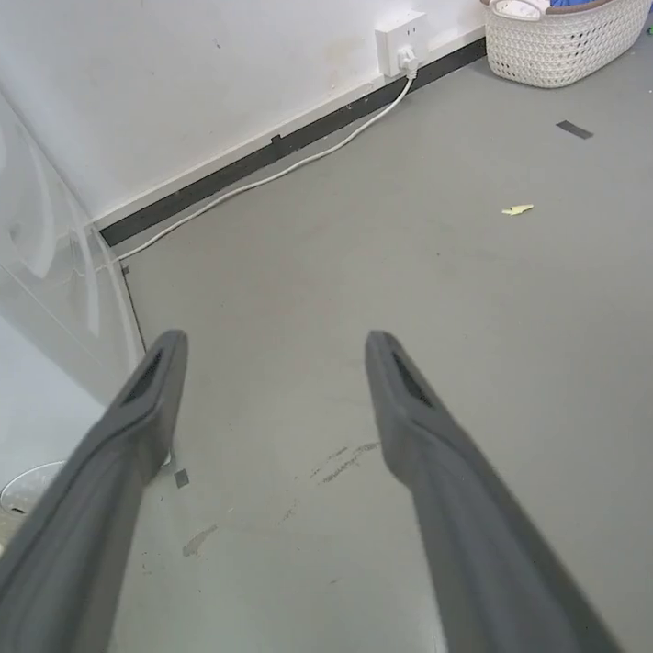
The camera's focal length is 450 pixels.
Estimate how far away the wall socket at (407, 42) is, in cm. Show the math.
Real size: about 10.0 cm
Opposite edges: (377, 46), (427, 41)
Apparent size = sqrt((427 - 377)^2 + (46 - 41)^2) = 50 px
Distance from the camera = focal length * real size / apparent size = 450 * 10.0 / 50 = 90.0 cm
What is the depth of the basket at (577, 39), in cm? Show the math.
Real size: about 26.4 cm
Opposite edges: (486, 39), (636, 39)
Apparent size = 636 - 486 = 150 px
Distance from the camera = focal length * real size / apparent size = 450 * 26.4 / 150 = 79.2 cm
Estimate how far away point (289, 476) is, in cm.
52.3
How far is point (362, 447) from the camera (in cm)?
51.9
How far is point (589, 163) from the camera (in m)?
0.681
